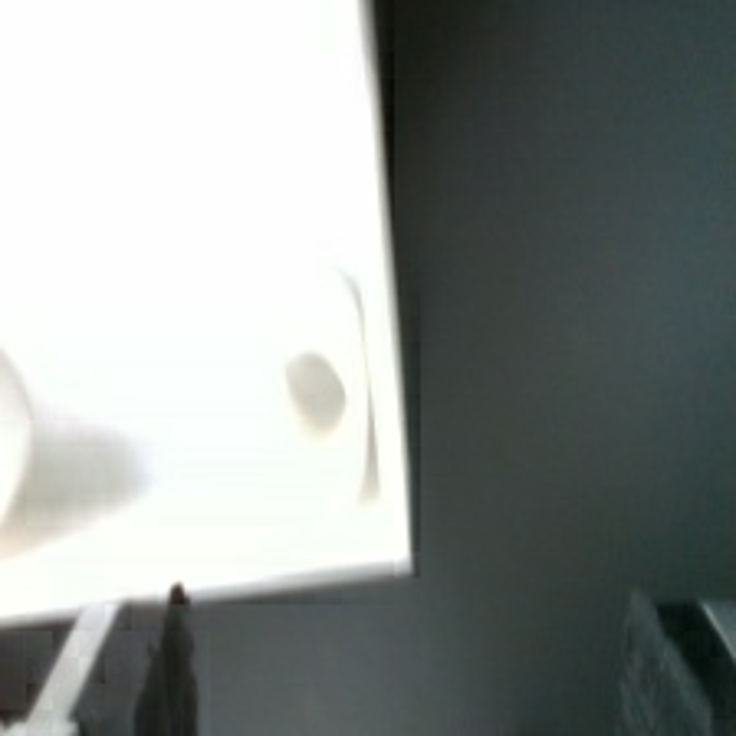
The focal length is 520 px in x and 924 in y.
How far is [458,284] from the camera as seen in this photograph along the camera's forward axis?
0.162 m

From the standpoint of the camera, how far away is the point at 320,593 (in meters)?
0.189

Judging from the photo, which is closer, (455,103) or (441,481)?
(455,103)

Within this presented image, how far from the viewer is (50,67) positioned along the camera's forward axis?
15.4cm

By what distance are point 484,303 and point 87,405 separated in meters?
0.133

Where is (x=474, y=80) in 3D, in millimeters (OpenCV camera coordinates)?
(29, -46, 150)

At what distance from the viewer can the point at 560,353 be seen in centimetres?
16.5

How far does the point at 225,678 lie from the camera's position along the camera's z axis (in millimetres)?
199

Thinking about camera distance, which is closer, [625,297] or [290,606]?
[625,297]

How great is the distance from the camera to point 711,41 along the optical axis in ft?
0.474

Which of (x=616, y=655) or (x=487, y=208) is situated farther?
(x=616, y=655)

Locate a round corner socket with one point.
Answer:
[317,389]

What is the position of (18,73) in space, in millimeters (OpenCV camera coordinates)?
(-106, -48, 155)

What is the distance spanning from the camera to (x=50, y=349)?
0.563 feet

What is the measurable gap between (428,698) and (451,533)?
0.134ft

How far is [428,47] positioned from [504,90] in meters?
0.023

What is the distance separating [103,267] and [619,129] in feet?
0.521

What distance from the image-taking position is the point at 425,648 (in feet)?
0.627
